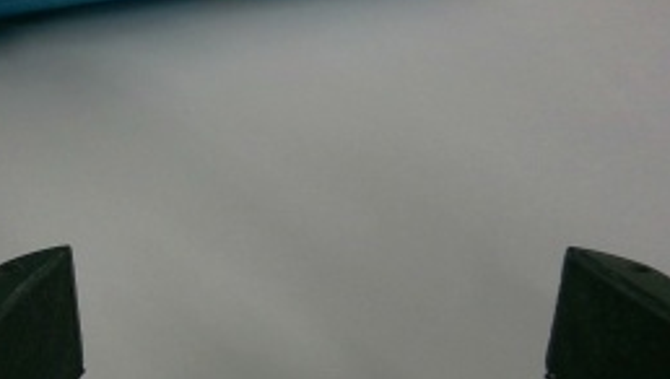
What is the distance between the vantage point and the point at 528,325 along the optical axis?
15.2 cm

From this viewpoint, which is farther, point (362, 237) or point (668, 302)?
point (362, 237)

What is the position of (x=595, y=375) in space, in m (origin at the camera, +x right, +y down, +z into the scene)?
(0.039, 0.028, 0.088)

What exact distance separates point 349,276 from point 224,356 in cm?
4.0

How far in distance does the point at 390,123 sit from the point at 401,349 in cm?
7.9

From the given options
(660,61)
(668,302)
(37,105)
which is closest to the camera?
(668,302)

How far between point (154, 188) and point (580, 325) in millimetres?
115

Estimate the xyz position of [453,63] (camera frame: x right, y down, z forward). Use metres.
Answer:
(0.042, -0.046, 0.217)

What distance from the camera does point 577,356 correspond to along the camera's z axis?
91mm

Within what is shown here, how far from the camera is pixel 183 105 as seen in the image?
182 millimetres

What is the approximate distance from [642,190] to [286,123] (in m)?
0.11

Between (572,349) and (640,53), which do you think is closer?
(572,349)

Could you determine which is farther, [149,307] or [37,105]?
[37,105]

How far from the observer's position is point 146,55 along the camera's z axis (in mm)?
195

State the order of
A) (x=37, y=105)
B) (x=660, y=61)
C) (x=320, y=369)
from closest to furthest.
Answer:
(x=320, y=369) < (x=37, y=105) < (x=660, y=61)

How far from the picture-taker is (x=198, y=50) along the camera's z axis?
200 mm

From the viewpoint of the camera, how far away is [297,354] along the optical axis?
0.14 meters

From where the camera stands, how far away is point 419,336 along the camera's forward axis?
145mm

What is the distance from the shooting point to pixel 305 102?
19.2 cm

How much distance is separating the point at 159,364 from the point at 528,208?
11.7 centimetres

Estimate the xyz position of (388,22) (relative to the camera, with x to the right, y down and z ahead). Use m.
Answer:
(0.020, -0.064, 0.227)

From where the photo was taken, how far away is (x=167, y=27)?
20.6 centimetres
